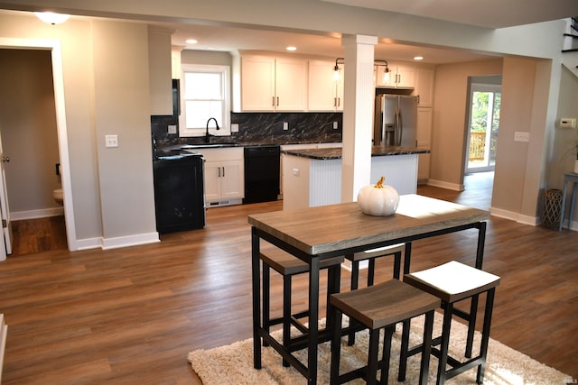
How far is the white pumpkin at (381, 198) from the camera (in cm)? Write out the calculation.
Edge pixels: (357, 196), (399, 196)
Actual size ≈ 22.5 cm
Apparent size = 399 − 357 = 42 px
Focal length ≈ 450 px
Depth = focal length × actual size / apparent size = 450 × 22.5 / 42 = 241.1 cm
